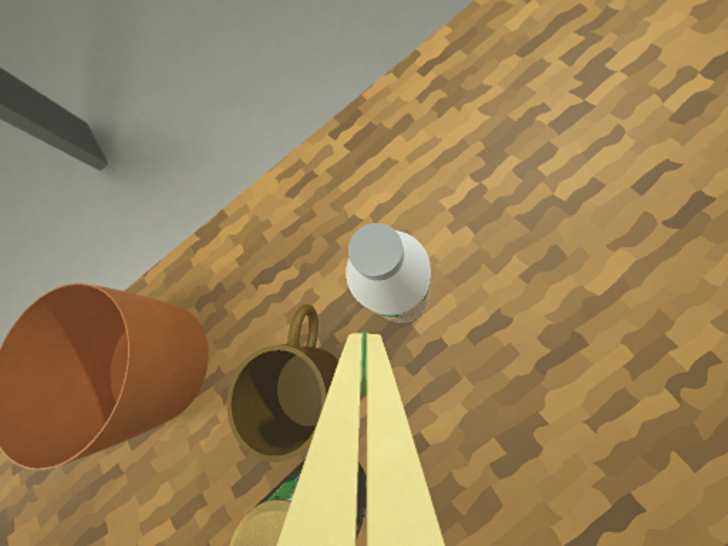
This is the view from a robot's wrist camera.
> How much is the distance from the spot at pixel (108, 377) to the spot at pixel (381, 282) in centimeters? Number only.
39.4
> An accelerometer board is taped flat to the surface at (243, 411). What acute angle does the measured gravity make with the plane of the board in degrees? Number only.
1
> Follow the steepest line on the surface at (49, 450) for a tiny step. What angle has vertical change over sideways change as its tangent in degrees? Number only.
88
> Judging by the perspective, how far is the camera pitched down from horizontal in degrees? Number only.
72
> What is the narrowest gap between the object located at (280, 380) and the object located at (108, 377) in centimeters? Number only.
7.7
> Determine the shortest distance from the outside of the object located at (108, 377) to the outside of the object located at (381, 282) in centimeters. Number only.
19.7
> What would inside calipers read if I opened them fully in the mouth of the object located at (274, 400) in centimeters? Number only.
8.0
